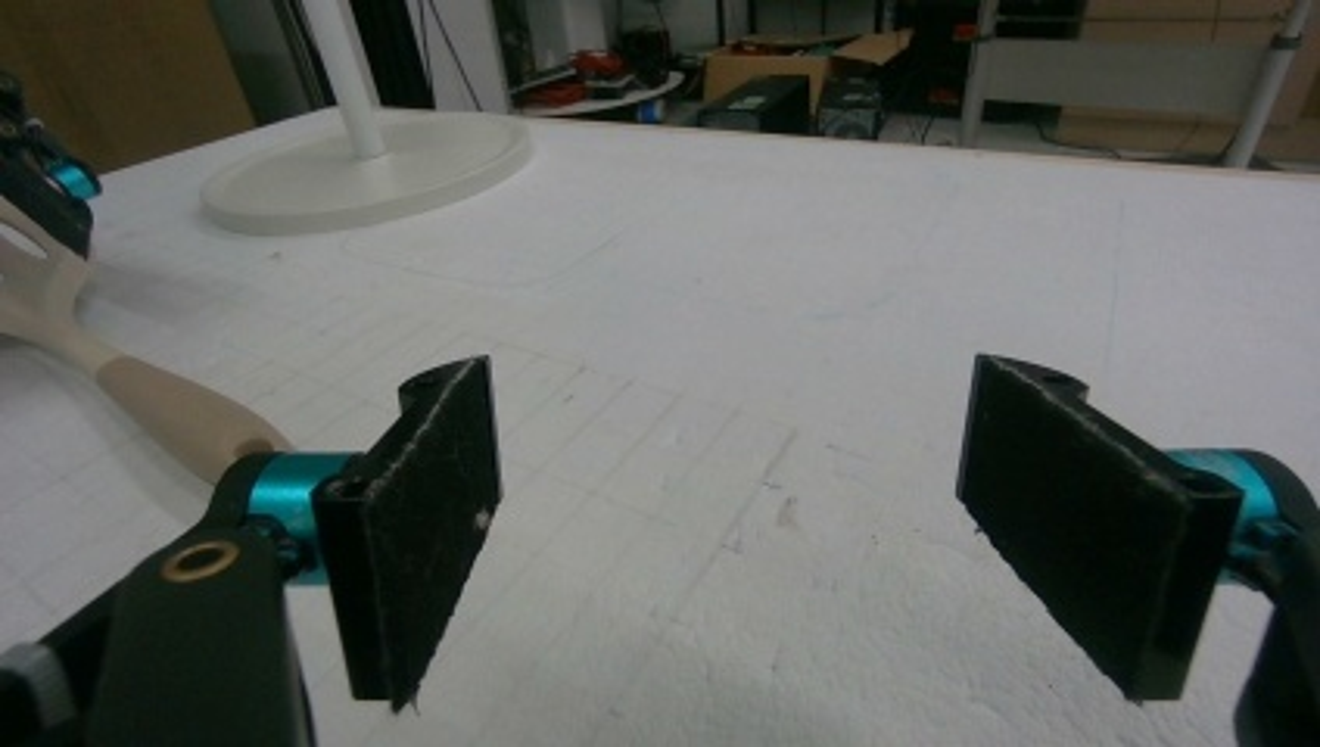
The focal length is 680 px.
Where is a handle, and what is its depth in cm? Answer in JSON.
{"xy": [200, 424], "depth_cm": 20.2}
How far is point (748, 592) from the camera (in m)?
0.153
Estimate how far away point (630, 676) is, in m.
0.138
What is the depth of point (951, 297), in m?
0.250
